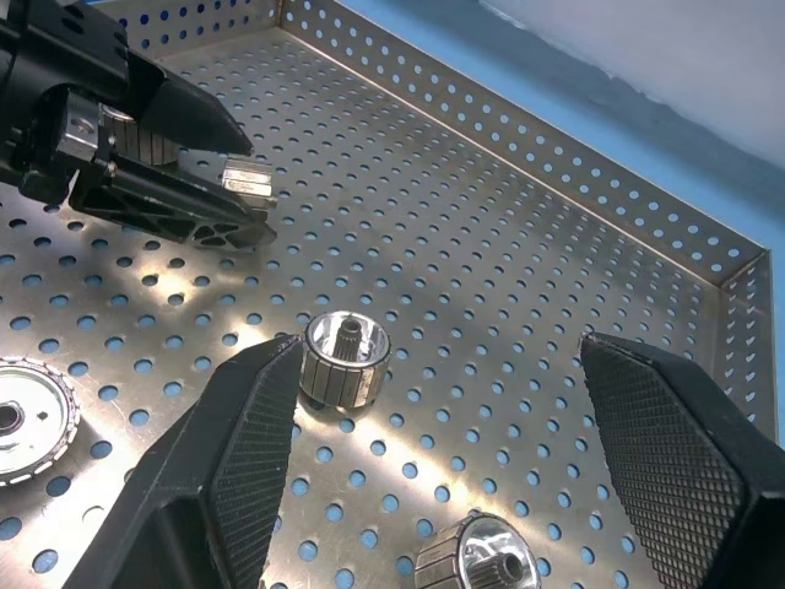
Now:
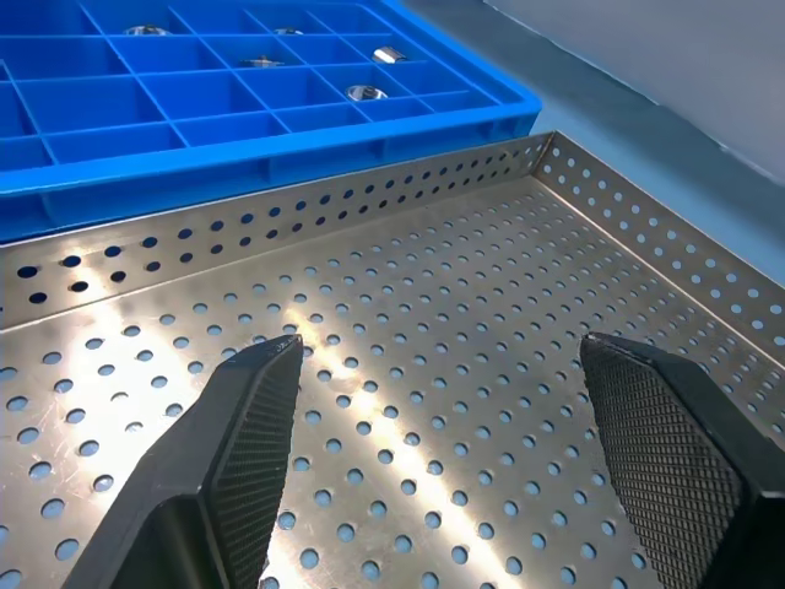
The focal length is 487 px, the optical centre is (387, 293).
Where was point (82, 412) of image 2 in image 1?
out of view
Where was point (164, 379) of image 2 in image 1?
out of view
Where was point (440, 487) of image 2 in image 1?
[178, 277]
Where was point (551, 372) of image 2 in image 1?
[293, 180]
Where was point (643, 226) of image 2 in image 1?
[380, 56]
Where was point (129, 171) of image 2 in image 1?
out of view
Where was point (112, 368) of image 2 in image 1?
out of view
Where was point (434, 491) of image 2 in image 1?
[172, 281]
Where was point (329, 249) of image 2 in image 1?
hidden
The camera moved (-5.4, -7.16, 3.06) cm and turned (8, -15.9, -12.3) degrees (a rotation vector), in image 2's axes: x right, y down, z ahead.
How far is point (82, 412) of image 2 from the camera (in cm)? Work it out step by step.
In image 1: out of view, so can't triangulate
Depth ≈ 19.4 cm
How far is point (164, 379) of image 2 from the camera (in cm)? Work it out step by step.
In image 1: out of view, so can't triangulate
Depth ≈ 21.2 cm
